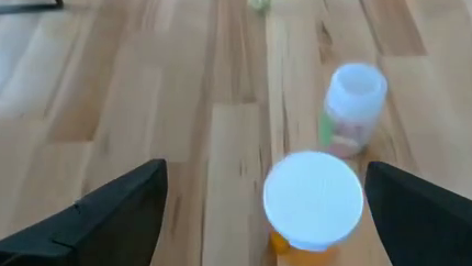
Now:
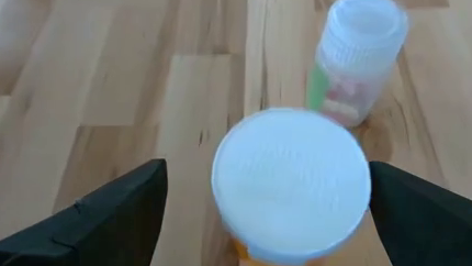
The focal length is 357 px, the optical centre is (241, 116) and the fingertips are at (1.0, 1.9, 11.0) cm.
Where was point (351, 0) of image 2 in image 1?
[346, 69]
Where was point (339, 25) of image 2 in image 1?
[339, 86]
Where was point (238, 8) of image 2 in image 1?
[260, 63]
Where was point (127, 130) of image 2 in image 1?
[184, 165]
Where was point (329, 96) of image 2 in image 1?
[335, 133]
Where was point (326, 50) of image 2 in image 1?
[330, 102]
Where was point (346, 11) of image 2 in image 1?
[343, 77]
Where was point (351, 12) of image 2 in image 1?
[347, 78]
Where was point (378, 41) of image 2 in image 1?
[367, 97]
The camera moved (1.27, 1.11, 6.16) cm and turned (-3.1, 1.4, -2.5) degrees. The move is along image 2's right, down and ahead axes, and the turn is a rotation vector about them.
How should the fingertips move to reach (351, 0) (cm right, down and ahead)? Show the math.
In image 1: (346, 69)
Lens distortion: small
With the camera's turn undone = (346, 69) rotated by (3.1, -1.4, 2.5) degrees = (340, 54)
Disparity in y = 54 - 0 = 54 px
Pixels from centre = 54 - 116 = -62 px
Depth = (focal length · move down - pixels from centre · move ahead) / disparity = (357 · 1.11 - (-62) · 6.16) / 54 = (396.27 - (-381.92)) / 54 = 778.19 / 54 = 14.4 cm
Right of the camera = (x - centre x) · depth / focal length = (351 - 241) · 14.4 / 357 = 4.4 cm
Down from the camera = (y - centre y) · depth / focal length = (0 - 116) · 14.4 / 357 = -4.7 cm
Offset = (right, down, depth) - fingertips = (4.4, -4.7, 14.4) - (1.0, 1.9, 11.0) = (3.4, -6.6, 3.4) cm
Between the fingers? no
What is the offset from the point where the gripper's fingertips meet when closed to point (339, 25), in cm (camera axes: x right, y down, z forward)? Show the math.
In image 1: (339, 86)
Lens distortion: small
With the camera's turn undone = (339, 86) rotated by (3.1, -1.4, 2.5) degrees = (332, 71)
Disparity in y = 71 - 25 = 46 px
Pixels from centre = 71 - 116 = -45 px
Depth = (focal length · move down - pixels from centre · move ahead) / disparity = (357 · 1.11 - (-45) · 6.16) / 46 = (396.27 - (-277.2)) / 46 = 673.47 / 46 = 14.6 cm
Right of the camera = (x - centre x) · depth / focal length = (339 - 241) · 14.6 / 357 = 4.0 cm
Down from the camera = (y - centre y) · depth / focal length = (25 - 116) · 14.6 / 357 = -3.7 cm
Offset = (right, down, depth) - fingertips = (4.0, -3.7, 14.6) - (1.0, 1.9, 11.0) = (3.0, -5.6, 3.6) cm
Between the fingers? no
